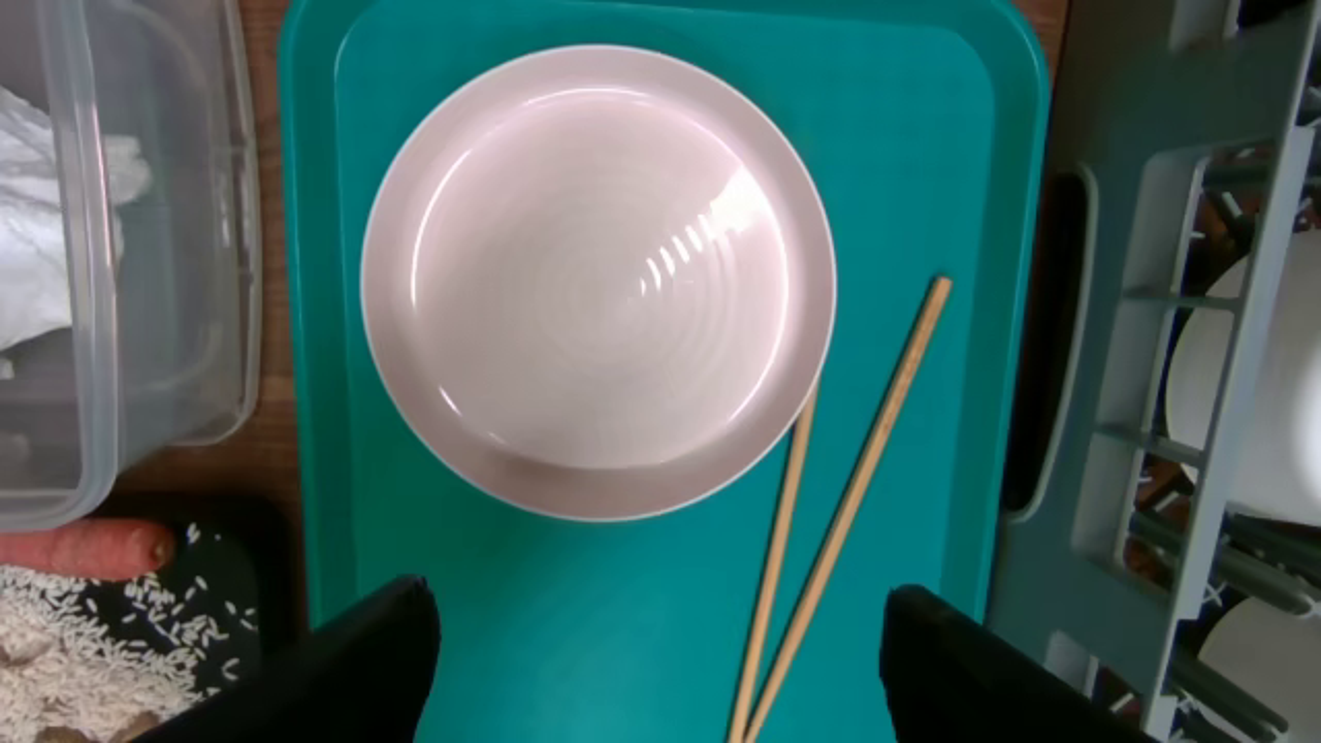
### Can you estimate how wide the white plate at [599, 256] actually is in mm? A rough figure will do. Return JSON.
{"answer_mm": 186}

